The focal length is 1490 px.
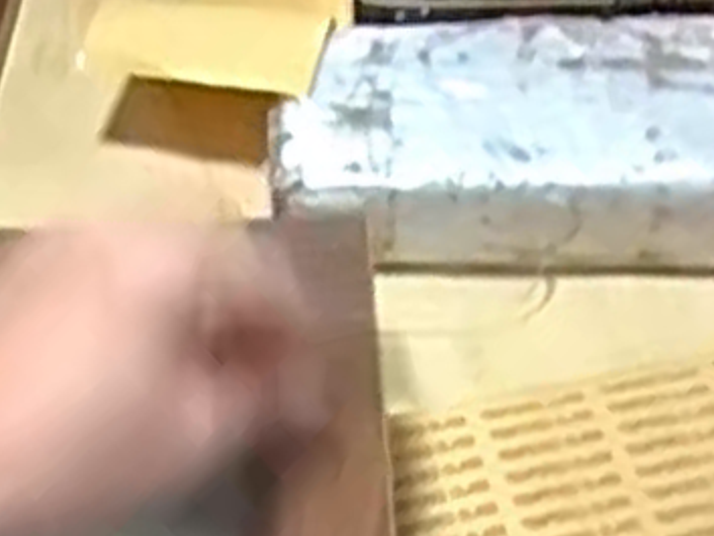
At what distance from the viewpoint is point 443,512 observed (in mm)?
580

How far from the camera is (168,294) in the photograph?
0.365 meters

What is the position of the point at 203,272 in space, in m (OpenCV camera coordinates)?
(-0.039, 0.001, 0.372)

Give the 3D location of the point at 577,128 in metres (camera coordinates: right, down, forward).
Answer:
(0.095, -0.060, 0.648)

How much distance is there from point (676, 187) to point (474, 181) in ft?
0.275

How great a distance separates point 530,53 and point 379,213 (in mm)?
104

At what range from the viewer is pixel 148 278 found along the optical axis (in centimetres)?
36.3

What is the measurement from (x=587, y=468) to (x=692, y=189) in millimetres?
128

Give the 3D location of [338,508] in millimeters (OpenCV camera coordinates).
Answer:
(-5, 69, 431)

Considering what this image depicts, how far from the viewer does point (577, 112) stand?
0.654 meters

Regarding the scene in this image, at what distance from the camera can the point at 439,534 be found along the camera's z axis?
0.577 m

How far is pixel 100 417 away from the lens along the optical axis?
0.358 metres

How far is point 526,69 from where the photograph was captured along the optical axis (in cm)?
66.8

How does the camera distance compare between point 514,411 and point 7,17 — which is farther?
point 7,17

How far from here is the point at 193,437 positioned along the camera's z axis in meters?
0.375

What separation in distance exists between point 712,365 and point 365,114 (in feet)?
0.594

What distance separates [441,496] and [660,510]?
3.31 inches

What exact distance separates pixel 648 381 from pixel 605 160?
0.313 feet

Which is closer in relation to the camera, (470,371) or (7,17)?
(470,371)

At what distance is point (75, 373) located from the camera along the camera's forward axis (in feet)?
1.170
